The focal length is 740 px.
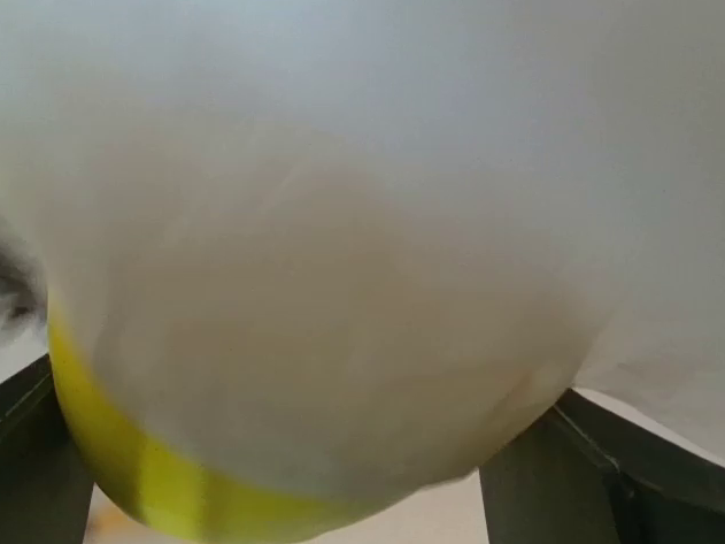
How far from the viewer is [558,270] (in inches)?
7.51

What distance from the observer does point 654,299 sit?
198 millimetres

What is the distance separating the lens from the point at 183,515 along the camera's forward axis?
4.65 inches

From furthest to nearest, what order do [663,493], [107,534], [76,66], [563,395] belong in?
[107,534]
[76,66]
[563,395]
[663,493]

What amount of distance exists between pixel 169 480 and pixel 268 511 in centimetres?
1.6

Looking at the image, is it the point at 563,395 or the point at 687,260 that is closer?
the point at 563,395

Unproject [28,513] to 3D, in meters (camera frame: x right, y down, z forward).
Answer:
(-0.048, 0.035, 0.101)

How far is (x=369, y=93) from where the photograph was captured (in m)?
0.170

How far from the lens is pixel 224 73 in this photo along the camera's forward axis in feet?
0.541

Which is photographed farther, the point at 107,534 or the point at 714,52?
the point at 107,534

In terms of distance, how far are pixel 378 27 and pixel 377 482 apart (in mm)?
98

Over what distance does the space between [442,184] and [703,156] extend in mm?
63

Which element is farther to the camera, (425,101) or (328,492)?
(425,101)

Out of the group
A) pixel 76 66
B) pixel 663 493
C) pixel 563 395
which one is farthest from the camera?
pixel 76 66

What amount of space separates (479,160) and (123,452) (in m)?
0.107

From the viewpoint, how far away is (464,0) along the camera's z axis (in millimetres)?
163

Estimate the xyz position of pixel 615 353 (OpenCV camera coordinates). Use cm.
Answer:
(6.6, 2.2, 20.4)

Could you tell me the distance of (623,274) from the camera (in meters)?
0.193

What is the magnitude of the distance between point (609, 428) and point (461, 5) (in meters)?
0.101

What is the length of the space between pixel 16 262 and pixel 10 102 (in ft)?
0.135

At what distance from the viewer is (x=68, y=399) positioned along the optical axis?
118mm

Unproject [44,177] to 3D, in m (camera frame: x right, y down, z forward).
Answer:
(-0.077, -0.023, 0.171)

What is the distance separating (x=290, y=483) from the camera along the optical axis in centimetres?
11.7
